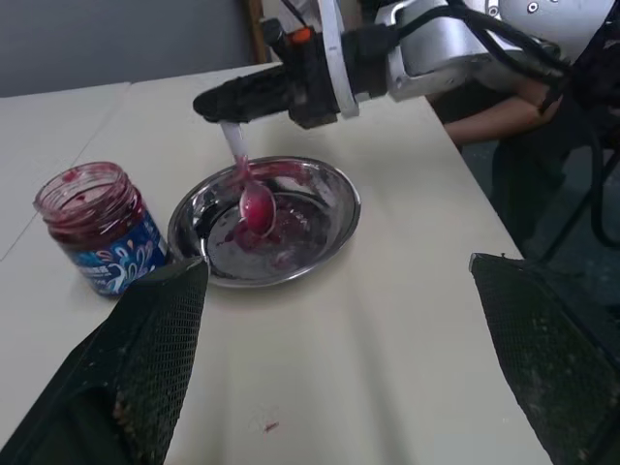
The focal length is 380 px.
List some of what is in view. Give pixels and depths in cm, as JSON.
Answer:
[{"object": "spoon", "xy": [251, 189], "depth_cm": 29.0}]

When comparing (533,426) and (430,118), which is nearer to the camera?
(533,426)

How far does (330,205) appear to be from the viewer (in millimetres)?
294

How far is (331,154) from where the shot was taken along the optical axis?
36.9 cm

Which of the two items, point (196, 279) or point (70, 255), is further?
point (70, 255)

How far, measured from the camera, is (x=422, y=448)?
17.8 cm

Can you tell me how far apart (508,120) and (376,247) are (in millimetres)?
709

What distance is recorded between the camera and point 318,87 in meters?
0.25

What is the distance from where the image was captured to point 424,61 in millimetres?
239

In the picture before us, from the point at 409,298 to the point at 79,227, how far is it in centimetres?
20.0

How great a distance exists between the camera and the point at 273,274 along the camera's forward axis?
0.26 metres

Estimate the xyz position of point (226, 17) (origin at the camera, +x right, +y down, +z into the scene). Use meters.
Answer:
(-0.181, -0.459, 0.799)

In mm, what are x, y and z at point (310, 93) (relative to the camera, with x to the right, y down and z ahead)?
(-1, -95, 258)

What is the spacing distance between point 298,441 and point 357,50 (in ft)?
0.75

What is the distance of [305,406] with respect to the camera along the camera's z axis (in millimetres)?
198

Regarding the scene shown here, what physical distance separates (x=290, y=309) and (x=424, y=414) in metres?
0.10

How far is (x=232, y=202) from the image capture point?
0.32 meters

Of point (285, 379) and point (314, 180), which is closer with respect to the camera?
point (285, 379)
